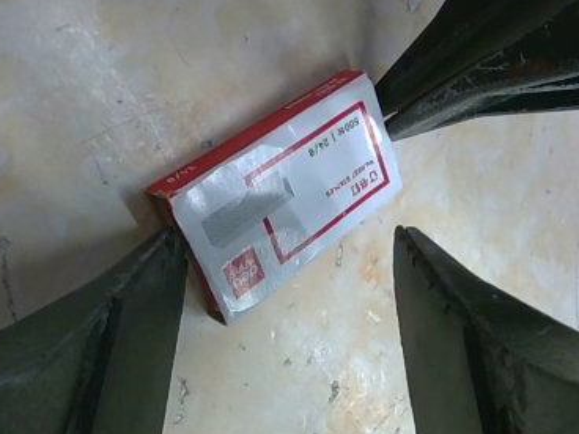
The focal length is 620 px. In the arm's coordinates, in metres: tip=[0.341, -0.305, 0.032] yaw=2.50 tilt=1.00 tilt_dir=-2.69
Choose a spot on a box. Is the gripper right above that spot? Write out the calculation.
Box: at (279, 194)
Going straight down, the gripper lands at: (270, 239)
Gap right in the picture: about 0.002 m
Gap up in the picture: about 0.012 m
Picture right, in the arm's axes = (cos(yaw), sin(yaw)) = (cos(2.50), sin(2.50)) = (-0.801, 0.598)
Picture up, in the arm's axes = (-sin(yaw), cos(yaw)) = (-0.598, -0.801)
Move = gap right * picture right + gap up * picture up = 0.002 * (-0.801, 0.598) + 0.012 * (-0.598, -0.801) = (-0.009, -0.008) m
Goal = tip + move = (0.341, -0.305) + (-0.009, -0.008) = (0.332, -0.313) m
Distance to move = sqrt((-0.009)^2 + (-0.008)^2) = 0.012 m
Lined up (within 0.02 m)? 0.012 < 0.02, so yes
